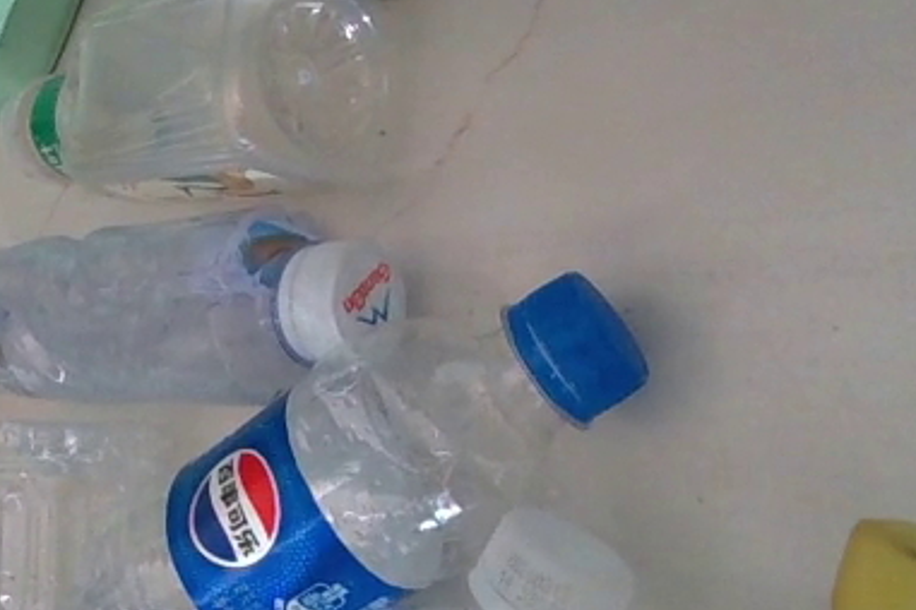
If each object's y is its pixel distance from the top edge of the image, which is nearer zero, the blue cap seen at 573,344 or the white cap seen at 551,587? The blue cap.
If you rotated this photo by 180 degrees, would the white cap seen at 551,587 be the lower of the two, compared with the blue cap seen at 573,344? No.
